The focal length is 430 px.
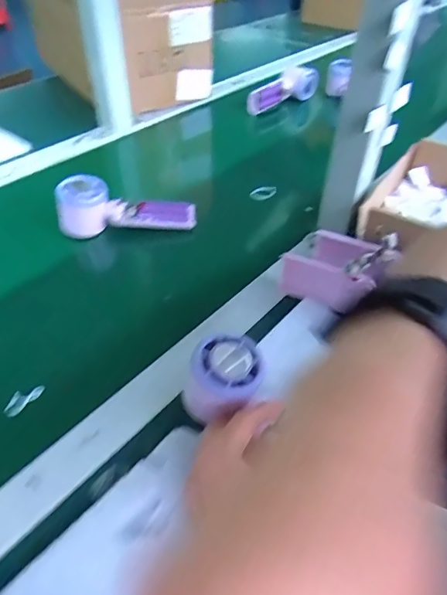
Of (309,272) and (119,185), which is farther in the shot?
(119,185)

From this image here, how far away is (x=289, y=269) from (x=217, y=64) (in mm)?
1241

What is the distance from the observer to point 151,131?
0.801m

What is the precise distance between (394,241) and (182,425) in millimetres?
273

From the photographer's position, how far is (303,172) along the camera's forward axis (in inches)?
57.96

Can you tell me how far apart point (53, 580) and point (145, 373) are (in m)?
0.165

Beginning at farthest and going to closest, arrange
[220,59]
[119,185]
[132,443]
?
[220,59] → [119,185] → [132,443]

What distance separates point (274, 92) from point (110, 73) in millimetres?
313

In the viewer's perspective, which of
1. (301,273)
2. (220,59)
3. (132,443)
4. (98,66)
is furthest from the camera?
(220,59)

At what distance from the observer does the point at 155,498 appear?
1.018ft

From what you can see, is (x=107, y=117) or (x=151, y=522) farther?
(x=107, y=117)

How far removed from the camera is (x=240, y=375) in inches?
12.50

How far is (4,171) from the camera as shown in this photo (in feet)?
2.087

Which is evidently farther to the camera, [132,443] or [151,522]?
[132,443]

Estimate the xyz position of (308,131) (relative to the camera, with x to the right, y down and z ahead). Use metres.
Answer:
(0.250, -0.489, 1.272)

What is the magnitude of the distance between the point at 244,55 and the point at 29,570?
141.2 cm

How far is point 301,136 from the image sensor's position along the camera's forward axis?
130.9cm

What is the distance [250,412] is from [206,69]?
720 millimetres

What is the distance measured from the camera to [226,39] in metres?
1.361

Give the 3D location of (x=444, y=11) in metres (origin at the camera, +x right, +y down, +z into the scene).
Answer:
(0.892, -1.157, 1.743)

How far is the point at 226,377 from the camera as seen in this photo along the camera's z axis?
313 millimetres

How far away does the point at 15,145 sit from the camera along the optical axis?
702mm

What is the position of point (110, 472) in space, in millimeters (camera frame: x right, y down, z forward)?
(-85, 132, 326)
